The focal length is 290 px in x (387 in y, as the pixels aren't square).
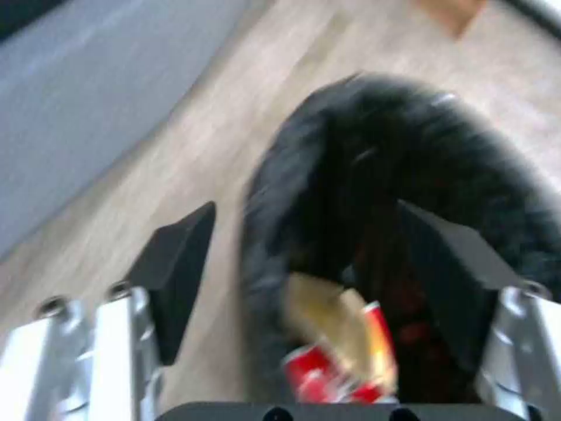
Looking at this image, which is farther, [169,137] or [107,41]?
[169,137]

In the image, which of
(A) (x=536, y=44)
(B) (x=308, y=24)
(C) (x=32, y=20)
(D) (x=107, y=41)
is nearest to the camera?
(C) (x=32, y=20)

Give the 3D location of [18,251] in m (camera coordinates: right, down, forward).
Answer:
(-0.344, 0.038, 0.368)

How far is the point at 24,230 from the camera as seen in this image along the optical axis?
36.2 centimetres

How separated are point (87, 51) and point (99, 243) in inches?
7.45

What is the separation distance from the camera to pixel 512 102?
756 millimetres

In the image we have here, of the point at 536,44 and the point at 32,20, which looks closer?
the point at 32,20

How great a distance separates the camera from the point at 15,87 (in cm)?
26.7

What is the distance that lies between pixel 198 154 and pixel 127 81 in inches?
5.31

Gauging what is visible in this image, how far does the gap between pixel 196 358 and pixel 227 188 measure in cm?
20.0

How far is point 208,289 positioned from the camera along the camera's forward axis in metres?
0.404

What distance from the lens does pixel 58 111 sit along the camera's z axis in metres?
0.316

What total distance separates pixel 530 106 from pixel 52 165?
1059 mm

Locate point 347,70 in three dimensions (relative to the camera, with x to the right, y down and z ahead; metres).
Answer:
(0.147, -0.243, 0.650)

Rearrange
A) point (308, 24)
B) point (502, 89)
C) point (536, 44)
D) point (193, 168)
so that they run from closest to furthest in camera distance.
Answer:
point (193, 168) < point (308, 24) < point (502, 89) < point (536, 44)

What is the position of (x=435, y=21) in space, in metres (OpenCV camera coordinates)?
(0.437, -0.412, 0.815)

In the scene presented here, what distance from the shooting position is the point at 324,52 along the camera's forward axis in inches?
25.72

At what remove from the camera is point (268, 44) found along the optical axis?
2.032 feet

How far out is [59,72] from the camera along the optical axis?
0.971 ft

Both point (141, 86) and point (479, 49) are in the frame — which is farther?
point (479, 49)

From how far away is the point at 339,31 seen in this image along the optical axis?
0.694m

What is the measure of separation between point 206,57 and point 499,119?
28.22 inches

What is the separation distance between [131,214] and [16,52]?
0.632 feet
